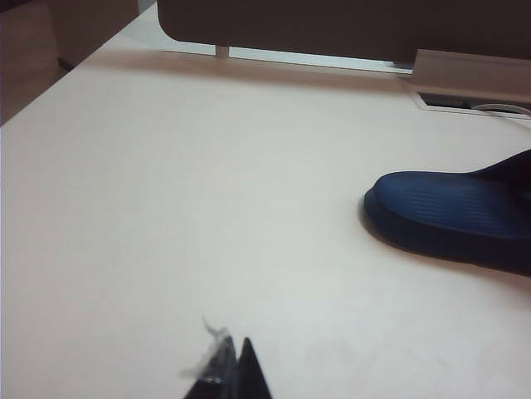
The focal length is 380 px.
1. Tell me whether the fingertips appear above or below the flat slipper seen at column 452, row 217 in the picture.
below
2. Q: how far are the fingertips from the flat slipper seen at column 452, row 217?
25 cm
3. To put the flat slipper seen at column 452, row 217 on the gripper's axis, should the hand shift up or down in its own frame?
down
